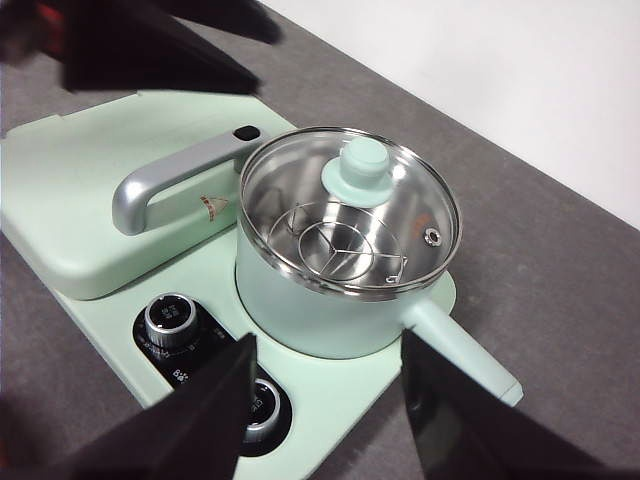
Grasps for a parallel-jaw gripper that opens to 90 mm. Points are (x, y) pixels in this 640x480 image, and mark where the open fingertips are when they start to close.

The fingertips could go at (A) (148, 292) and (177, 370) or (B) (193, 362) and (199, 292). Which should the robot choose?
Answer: A

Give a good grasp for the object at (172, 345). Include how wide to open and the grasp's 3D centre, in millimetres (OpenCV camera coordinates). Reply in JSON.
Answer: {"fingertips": [[164, 362], [179, 291]], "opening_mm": 57, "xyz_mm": [-109, 60, 317]}

